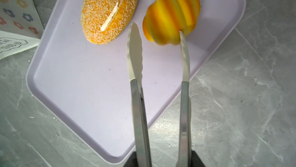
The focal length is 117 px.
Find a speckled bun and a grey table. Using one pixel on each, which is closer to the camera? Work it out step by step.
Speckled bun: pixel (109, 15), depth ≈ 16.9 cm
Grey table: pixel (259, 115), depth ≈ 20.5 cm
Depths: 16.9 < 20.5
Answer: speckled bun
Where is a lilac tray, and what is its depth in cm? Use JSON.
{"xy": [87, 97], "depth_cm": 24.6}
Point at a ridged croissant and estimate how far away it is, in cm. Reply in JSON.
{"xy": [170, 15], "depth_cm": 14.7}
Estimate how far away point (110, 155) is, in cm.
26.1
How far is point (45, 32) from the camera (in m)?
0.23
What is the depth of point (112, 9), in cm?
16.6
